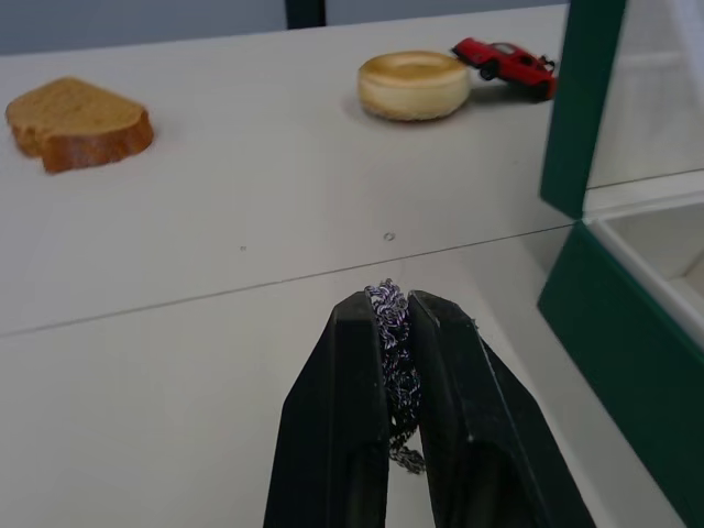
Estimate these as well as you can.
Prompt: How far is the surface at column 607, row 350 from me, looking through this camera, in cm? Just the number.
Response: 17.7

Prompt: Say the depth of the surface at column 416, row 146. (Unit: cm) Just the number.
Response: 33.3

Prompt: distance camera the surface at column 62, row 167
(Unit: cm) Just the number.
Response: 32.0

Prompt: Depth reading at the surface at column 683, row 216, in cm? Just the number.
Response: 19.4

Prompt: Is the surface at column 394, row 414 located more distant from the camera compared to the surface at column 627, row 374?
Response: no

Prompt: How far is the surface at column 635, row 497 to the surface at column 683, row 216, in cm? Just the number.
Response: 12.3

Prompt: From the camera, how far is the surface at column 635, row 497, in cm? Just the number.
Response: 15.9

